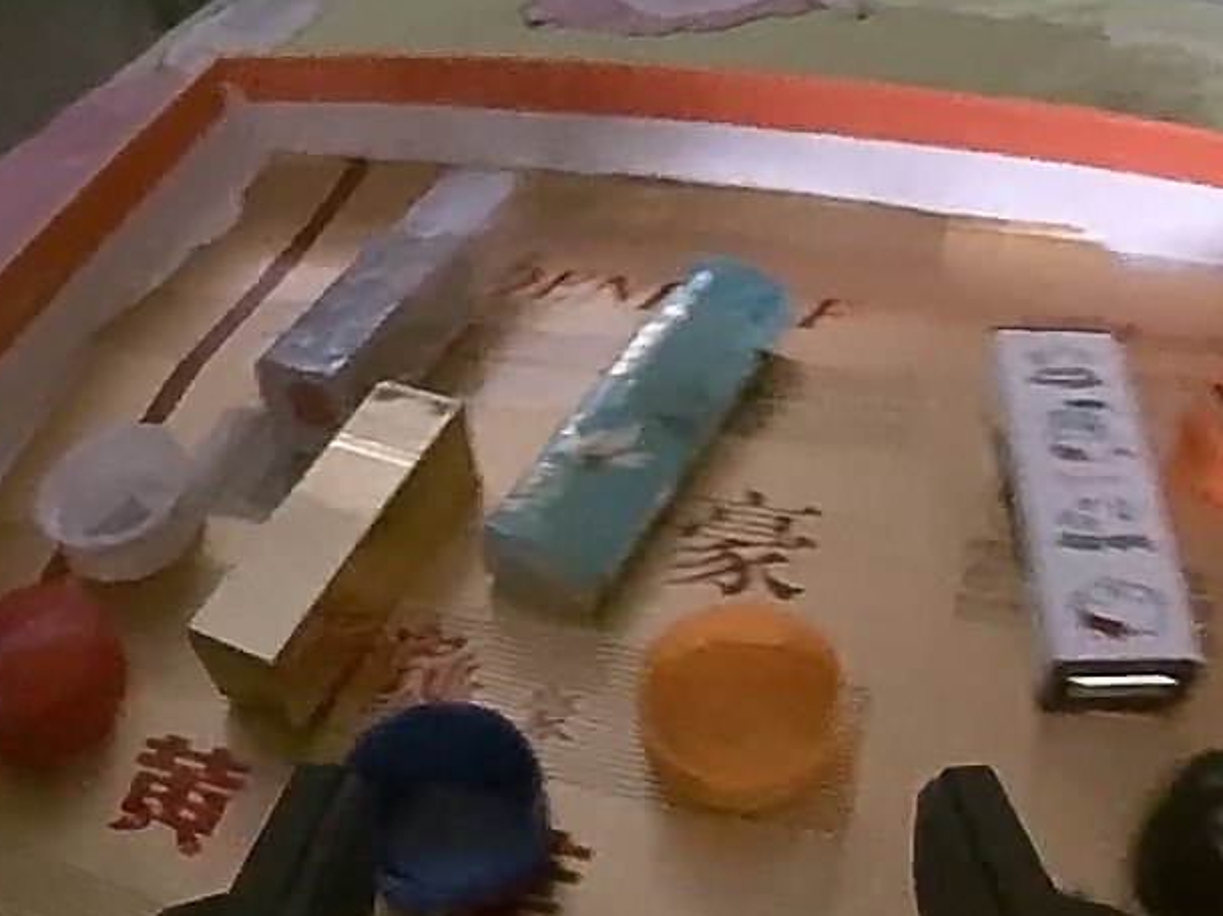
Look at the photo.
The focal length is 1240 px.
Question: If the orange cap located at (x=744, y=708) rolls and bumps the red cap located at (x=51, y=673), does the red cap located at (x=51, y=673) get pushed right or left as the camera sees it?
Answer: Left

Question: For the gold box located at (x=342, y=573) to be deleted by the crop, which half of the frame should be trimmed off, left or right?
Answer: Left

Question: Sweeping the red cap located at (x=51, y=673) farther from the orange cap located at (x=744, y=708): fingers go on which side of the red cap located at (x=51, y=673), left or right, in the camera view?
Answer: Right

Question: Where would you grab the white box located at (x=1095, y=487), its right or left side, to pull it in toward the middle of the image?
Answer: Left

